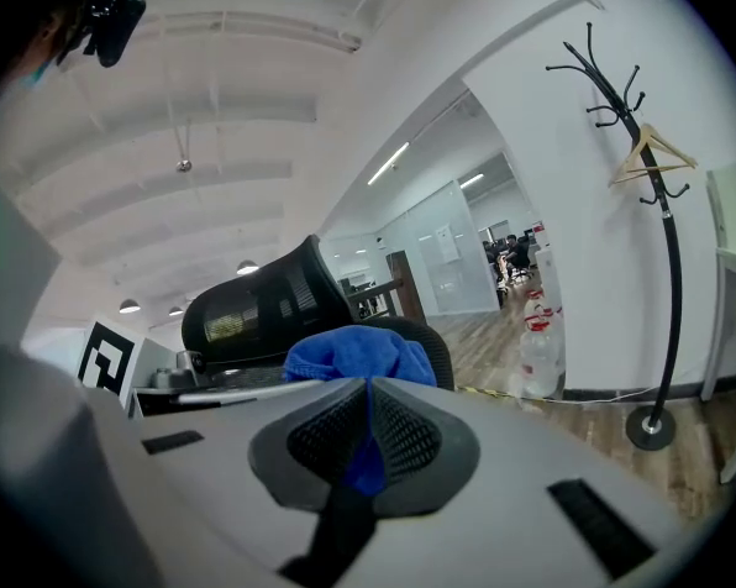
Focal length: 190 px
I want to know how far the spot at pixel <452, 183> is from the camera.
I'd estimate 270.5 cm.
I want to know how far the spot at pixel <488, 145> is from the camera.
I'd estimate 194.6 cm.
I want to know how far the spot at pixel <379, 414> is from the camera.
I'd estimate 9.3 cm.
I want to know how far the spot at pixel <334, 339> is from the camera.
I'd estimate 13.4 cm.
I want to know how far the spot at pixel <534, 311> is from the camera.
I'd estimate 108.8 cm.
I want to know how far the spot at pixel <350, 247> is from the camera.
I'd estimate 433.8 cm.
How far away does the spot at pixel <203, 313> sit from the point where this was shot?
It's roughly 28.6 cm from the lens.
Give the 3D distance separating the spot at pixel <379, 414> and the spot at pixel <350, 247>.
Estimated: 442.3 cm.
